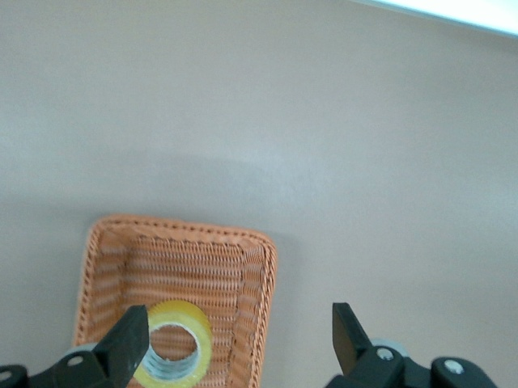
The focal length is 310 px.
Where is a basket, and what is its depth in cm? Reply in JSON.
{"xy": [235, 267], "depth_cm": 46.9}
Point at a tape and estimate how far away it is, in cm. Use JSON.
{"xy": [172, 354], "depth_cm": 46.2}
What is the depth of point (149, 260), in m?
0.454
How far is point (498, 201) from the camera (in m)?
0.525
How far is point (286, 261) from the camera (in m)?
0.483
